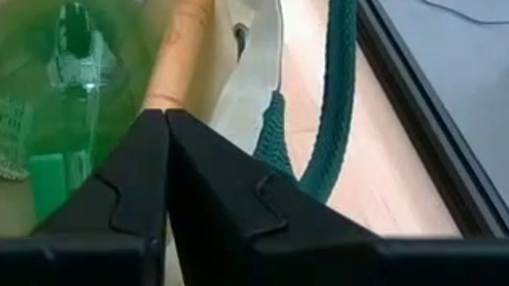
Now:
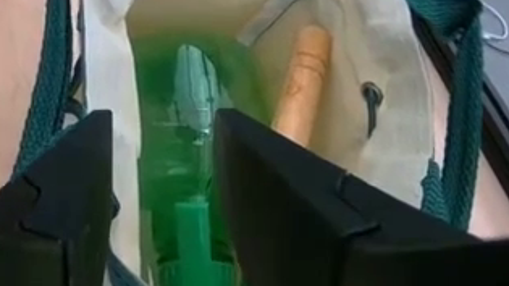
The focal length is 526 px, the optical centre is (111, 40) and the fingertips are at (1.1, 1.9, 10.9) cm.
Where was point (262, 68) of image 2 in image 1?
[151, 21]
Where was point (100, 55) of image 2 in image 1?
out of view
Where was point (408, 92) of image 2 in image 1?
[266, 28]
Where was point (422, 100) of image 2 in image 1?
[274, 34]
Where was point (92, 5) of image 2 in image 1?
out of view
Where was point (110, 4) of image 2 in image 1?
out of view
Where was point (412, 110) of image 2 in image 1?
[267, 45]
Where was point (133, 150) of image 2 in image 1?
out of view
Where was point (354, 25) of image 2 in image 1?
out of view
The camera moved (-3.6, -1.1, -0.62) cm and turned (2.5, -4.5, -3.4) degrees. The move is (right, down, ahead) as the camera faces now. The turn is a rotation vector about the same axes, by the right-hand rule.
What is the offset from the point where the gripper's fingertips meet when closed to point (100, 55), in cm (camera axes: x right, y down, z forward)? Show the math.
Same point in image 1: out of view, so can't triangulate
Estimated depth ~ 16.6 cm
Right of the camera = (x - centre x) * depth / focal length = (100 - 111) * 16.6 / 526 = -0.3 cm
Down from the camera = (y - centre y) * depth / focal length = (55 - 40) * 16.6 / 526 = 0.5 cm
Offset = (right, down, depth) - fingertips = (-0.3, 0.5, 16.6) - (1.1, 1.9, 10.9) = (-1.4, -1.4, 5.7) cm
Between the fingers? no
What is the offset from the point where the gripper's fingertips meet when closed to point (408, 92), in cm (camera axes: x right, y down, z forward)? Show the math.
Same point in image 1: (266, 28)
Lens distortion: small
Without the rotation = (266, 28) rotated by (-2.5, 4.5, 3.4) degrees = (312, 62)
Shift in x = 312 - 408 = -96 px
Pixels from centre = 312 - 111 = 201 px
Depth = (focal length * move right - pixels from centre * move ahead) / shift = (526 * (-3.6) - 201 * (-0.62)) / (-96) = (-1893.6 - (-124.62)) / (-96) = -1768.98 / (-96) = 18.4 cm
Right of the camera = (x - centre x) * depth / focal length = (408 - 111) * 18.4 / 526 = 10.4 cm
Down from the camera = (y - centre y) * depth / focal length = (92 - 40) * 18.4 / 526 = 1.8 cm
Offset = (right, down, depth) - fingertips = (10.4, 1.8, 18.4) - (1.1, 1.9, 10.9) = (9.3, -0.1, 7.5) cm
Between the fingers? no
